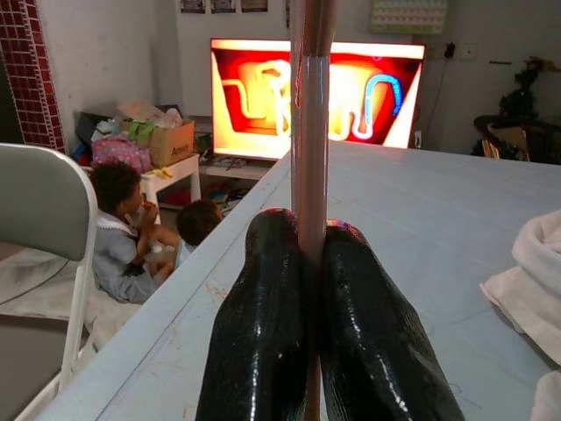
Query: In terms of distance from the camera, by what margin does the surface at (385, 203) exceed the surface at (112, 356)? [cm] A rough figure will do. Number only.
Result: 26
